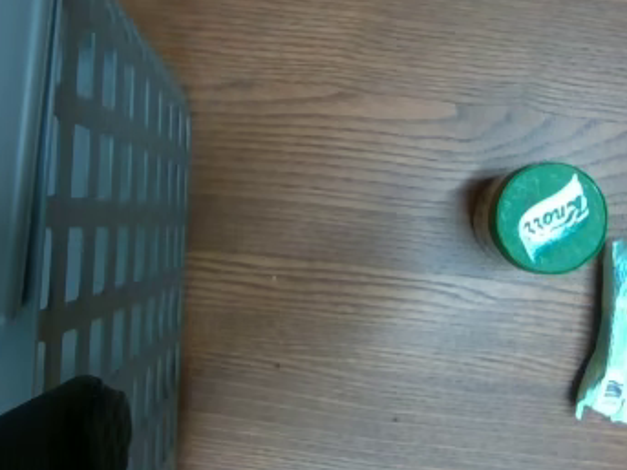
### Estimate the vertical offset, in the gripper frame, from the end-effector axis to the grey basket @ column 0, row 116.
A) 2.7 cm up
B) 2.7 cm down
A

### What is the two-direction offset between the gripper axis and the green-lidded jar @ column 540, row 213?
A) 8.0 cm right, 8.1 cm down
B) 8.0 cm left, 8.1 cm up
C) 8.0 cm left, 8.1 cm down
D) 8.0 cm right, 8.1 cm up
A

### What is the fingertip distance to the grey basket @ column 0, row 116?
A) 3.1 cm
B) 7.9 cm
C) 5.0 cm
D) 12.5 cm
D

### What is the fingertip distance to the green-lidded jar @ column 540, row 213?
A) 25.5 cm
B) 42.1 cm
A

